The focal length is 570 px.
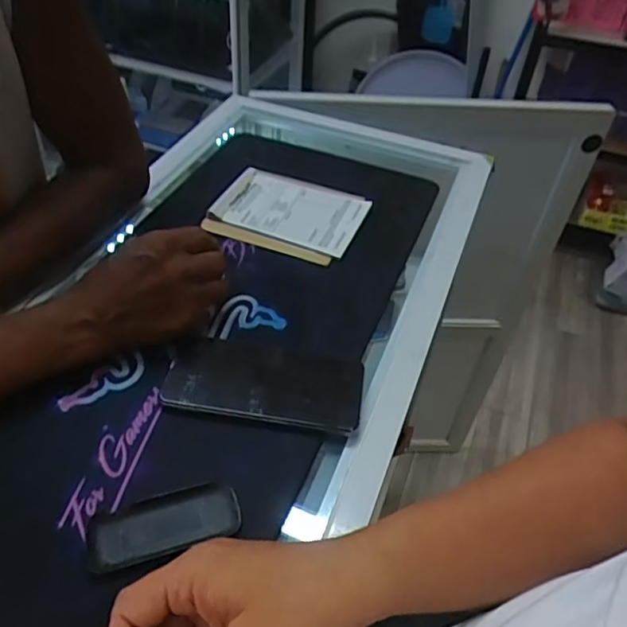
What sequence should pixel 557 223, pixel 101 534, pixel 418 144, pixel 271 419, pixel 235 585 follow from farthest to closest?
1. pixel 557 223
2. pixel 418 144
3. pixel 271 419
4. pixel 101 534
5. pixel 235 585

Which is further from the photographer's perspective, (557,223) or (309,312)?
(557,223)

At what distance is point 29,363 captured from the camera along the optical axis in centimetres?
46.0

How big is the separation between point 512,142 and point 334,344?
0.683 meters

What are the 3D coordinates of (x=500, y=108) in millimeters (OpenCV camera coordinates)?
(328, -360, 997)

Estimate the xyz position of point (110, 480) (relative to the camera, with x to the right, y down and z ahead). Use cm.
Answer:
(-15.4, 12.7, 43.1)

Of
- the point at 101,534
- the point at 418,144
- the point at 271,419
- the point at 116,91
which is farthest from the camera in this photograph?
the point at 418,144

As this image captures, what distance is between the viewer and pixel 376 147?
2.734 ft

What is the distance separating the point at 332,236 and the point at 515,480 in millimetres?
364

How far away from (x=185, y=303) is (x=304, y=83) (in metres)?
1.605

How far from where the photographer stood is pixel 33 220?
58.0 centimetres

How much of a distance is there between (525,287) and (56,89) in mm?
1054

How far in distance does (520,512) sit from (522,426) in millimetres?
1580

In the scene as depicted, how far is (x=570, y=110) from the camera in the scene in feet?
3.330

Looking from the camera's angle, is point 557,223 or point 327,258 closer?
point 327,258

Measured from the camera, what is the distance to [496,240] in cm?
119.1

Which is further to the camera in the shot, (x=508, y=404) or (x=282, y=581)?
(x=508, y=404)

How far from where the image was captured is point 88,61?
545mm

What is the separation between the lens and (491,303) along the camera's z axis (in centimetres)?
132.0

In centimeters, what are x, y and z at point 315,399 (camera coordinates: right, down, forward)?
(0.2, 7.4, 48.3)

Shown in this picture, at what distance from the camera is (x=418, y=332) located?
0.547 metres

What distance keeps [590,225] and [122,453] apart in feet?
7.478

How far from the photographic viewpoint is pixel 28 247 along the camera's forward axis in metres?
0.582
